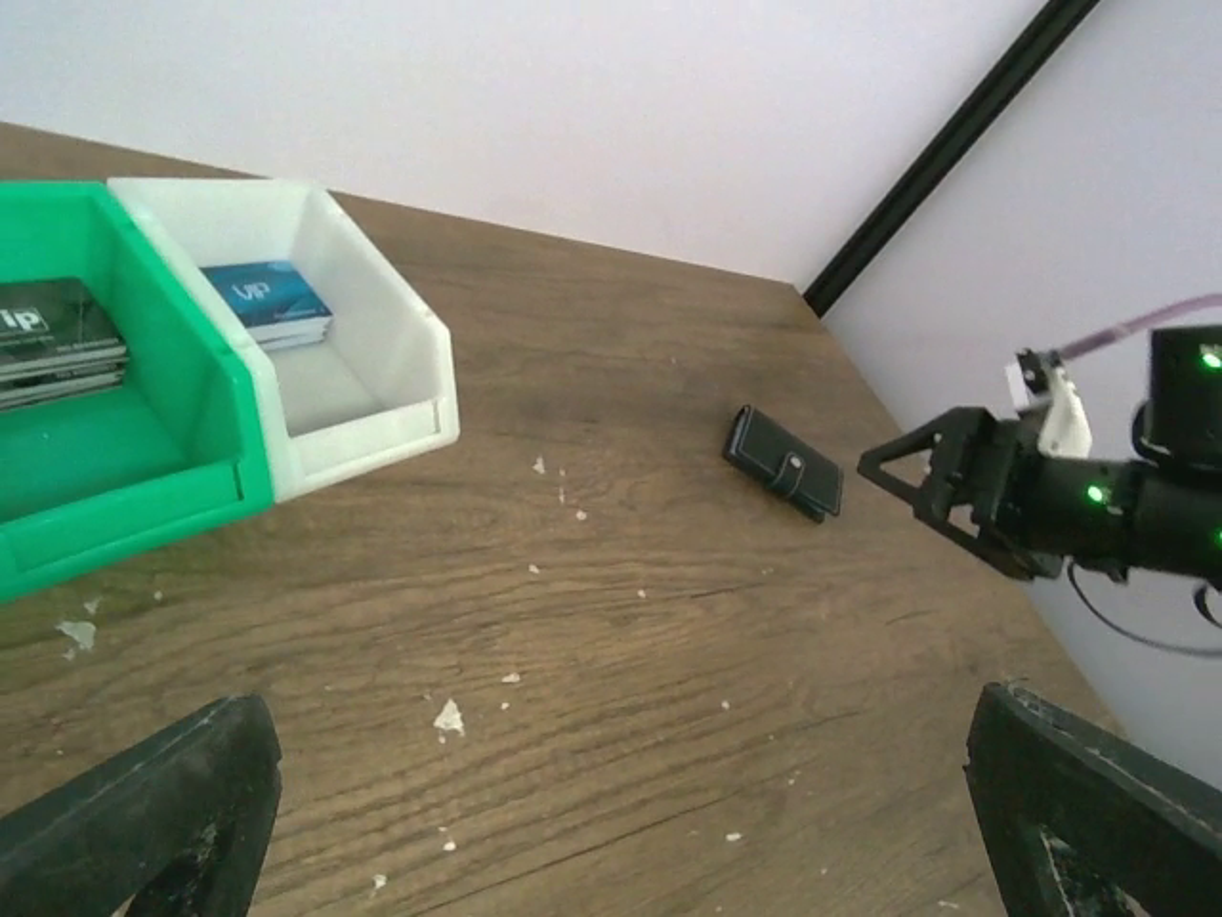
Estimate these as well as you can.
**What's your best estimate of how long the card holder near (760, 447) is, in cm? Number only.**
11.1

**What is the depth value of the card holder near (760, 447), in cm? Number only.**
63.1

